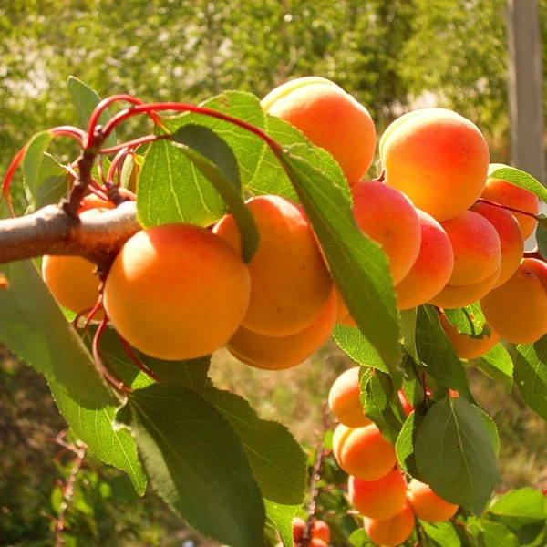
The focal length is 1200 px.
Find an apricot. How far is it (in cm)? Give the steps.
Position in the image: (177, 291)
Endpoints: (104, 293), (250, 289)
Apparent span = √((250 − 104)² + (293 − 289)²) = 146 px
Actual span ≈ 4.4 cm
Distance from the camera = focal length × actual span ÷ apparent span = 1200 × 4.4 ÷ 146 = 36.2 cm
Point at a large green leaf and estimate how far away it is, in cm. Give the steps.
Position in the image: (458, 453)
Endpoints: (443, 399), (473, 511)
Apparent span = √((473 − 443)² + (511 − 399)²) = 116 px
Actual span ≈ 5.2 cm
Distance from the camera = focal length × actual span ÷ apparent span = 1200 × 5.2 ÷ 116 = 53.8 cm
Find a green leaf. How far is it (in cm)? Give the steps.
Position in the image: (351, 259)
Endpoints: (289, 149), (400, 379)
Apparent span = √((400 − 289)² + (379 − 149)²) = 255 px
Actual span ≈ 8.1 cm
Distance from the camera = focal length × actual span ÷ apparent span = 1200 × 8.1 ÷ 255 = 38.1 cm
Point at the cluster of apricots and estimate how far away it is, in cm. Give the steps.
Position in the image: (291, 270)
Endpoints: (61, 303), (535, 201)
Apparent span = √((535 − 61)² + (303 − 201)²) = 485 px
Actual span ≈ 16.7 cm
Distance from the camera = focal length × actual span ÷ apparent span = 1200 × 16.7 ÷ 485 = 41.3 cm
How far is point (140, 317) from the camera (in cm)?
36.0
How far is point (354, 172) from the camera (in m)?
0.437
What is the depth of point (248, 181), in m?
0.409
